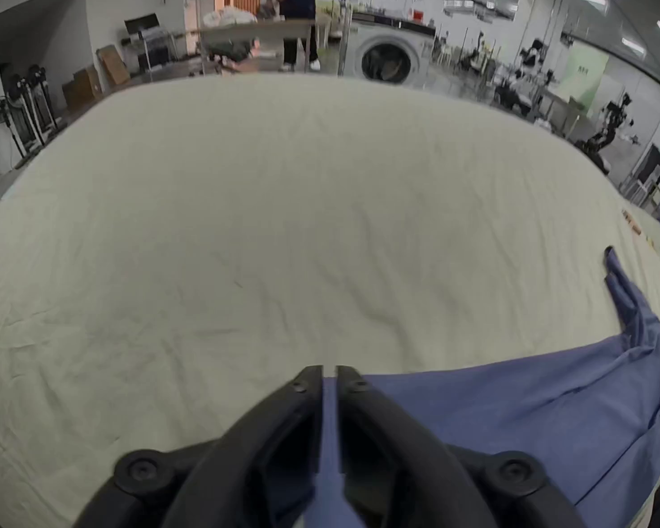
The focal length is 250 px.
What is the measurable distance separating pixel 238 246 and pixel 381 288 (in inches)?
5.01

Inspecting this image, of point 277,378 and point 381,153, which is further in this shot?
point 381,153

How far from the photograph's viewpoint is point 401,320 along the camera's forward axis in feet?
0.616

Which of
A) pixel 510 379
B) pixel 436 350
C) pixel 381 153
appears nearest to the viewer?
pixel 510 379

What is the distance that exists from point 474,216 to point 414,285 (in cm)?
14.3

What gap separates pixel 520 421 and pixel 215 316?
0.720 feet

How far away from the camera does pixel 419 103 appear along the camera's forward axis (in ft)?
1.708

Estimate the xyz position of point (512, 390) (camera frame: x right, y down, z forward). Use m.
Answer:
(0.114, 0.080, 0.120)

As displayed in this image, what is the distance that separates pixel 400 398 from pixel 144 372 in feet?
0.556

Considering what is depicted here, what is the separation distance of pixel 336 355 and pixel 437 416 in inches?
3.10

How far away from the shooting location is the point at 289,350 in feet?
0.544

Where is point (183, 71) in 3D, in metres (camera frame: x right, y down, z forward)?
(-2.405, -3.121, 2.887)

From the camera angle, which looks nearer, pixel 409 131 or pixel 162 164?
pixel 162 164

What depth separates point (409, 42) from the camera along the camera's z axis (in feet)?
3.894

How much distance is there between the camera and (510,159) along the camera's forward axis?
15.74 inches

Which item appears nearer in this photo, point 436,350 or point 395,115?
point 436,350

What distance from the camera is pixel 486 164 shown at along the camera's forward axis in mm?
364

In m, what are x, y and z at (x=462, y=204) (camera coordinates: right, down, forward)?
(0.164, -0.073, 0.283)

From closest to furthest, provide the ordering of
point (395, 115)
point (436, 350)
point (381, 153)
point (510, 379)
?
1. point (510, 379)
2. point (436, 350)
3. point (381, 153)
4. point (395, 115)

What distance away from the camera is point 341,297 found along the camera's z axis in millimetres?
195

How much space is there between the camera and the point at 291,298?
0.619 feet

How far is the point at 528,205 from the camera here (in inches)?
12.16

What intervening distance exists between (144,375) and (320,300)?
0.144 metres
